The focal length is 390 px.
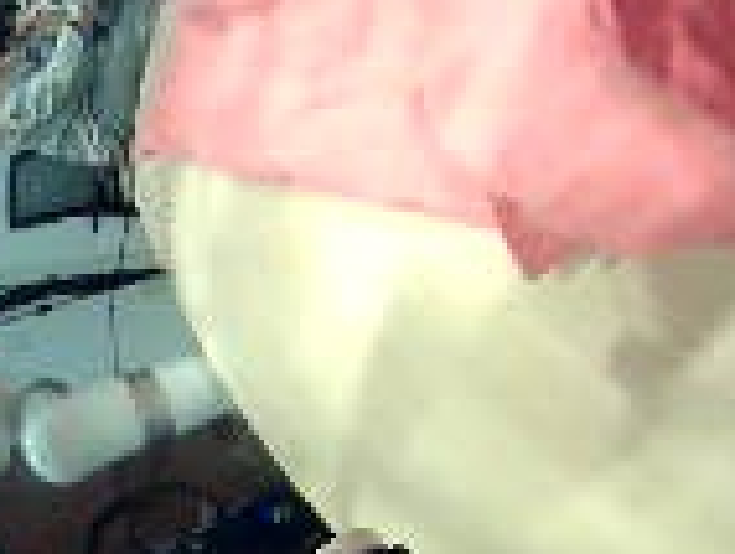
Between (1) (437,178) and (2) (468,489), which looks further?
(2) (468,489)

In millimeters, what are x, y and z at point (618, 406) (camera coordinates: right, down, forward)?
(121, 71, 166)

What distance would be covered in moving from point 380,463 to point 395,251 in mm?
184

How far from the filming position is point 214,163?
382 mm

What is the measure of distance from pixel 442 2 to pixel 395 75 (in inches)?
1.90

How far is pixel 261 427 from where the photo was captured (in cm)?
46.9

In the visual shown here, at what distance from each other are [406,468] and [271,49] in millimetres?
344

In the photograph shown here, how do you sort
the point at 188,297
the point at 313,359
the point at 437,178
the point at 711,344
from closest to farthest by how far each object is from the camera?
the point at 711,344 < the point at 437,178 < the point at 313,359 < the point at 188,297

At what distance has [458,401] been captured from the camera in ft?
0.790

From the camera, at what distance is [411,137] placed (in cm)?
20.3

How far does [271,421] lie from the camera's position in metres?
0.443

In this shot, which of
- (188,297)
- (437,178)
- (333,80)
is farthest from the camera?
(188,297)

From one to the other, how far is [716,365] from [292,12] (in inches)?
13.90

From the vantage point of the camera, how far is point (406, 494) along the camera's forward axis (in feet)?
1.002

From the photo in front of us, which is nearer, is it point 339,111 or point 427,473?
point 339,111

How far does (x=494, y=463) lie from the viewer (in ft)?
0.762

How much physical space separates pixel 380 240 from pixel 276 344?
184 millimetres

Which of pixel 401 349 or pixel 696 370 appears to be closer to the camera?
pixel 696 370

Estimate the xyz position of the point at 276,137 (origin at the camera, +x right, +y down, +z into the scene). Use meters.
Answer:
(-0.073, -0.103, 0.293)

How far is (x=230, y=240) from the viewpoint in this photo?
0.416m

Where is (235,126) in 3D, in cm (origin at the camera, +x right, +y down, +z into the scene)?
(-12.4, -12.9, 34.1)

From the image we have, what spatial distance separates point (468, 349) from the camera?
0.226m

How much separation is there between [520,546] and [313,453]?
0.221 metres
